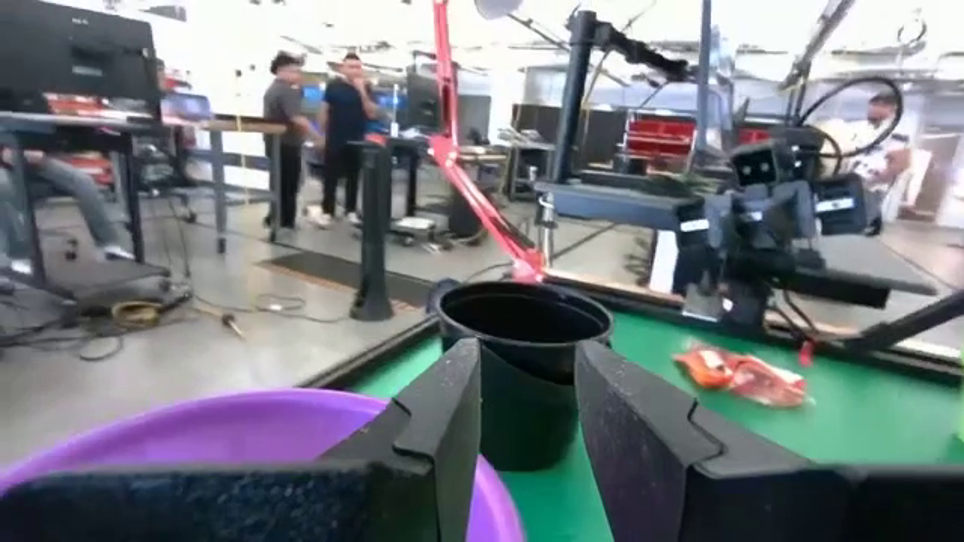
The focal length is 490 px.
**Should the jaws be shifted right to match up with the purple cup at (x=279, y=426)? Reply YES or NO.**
NO

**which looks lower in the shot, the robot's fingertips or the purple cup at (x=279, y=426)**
The purple cup at (x=279, y=426) is lower in the shot.

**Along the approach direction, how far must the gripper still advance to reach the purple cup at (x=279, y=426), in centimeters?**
Still 7.4 cm.

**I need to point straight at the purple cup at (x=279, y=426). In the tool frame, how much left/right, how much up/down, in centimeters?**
Move the gripper 9.8 cm to the left and 7.4 cm down.

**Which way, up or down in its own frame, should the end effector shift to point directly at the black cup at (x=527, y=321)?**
To aim directly at the black cup at (x=527, y=321), the end effector must shift, in its own frame, down.

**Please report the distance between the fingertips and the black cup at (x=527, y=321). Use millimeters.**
It's 358 mm.

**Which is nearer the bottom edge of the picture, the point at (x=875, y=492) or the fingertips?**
The point at (x=875, y=492) is nearer the bottom of the picture than the fingertips.

